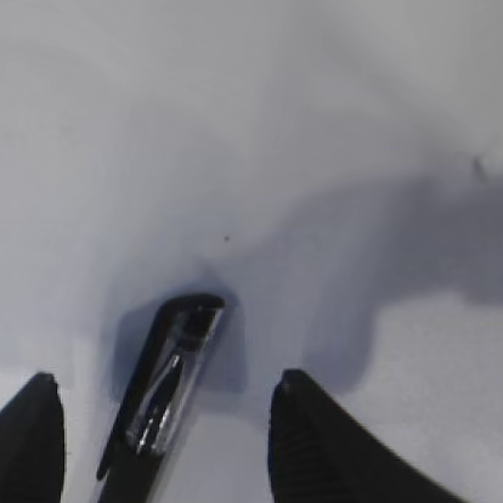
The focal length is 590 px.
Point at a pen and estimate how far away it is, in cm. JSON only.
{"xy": [184, 326], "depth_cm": 12.4}
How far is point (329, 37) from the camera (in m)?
0.114
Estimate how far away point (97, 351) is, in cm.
13.4
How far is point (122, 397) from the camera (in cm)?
13.5
